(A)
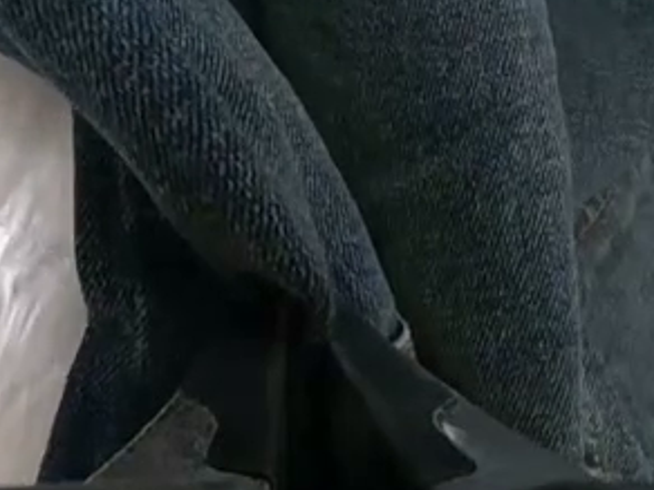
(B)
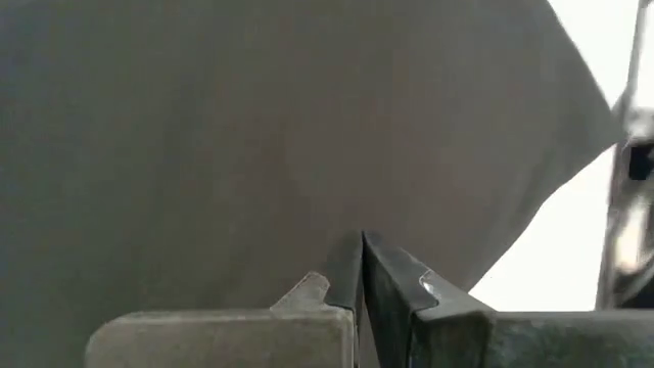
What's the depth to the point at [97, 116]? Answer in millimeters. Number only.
149
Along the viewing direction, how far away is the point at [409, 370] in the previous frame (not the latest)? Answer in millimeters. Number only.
83
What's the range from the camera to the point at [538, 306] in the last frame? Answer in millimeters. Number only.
218
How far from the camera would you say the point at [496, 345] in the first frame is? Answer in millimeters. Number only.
115
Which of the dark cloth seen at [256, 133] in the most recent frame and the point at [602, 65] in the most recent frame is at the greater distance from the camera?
point at [602, 65] in the most recent frame
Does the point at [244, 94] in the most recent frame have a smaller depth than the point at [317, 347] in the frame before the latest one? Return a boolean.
False
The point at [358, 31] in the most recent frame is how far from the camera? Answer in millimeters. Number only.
194
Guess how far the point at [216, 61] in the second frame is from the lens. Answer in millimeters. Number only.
166
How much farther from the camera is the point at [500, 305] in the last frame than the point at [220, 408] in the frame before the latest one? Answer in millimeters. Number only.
136
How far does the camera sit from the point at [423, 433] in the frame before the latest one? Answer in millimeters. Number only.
69
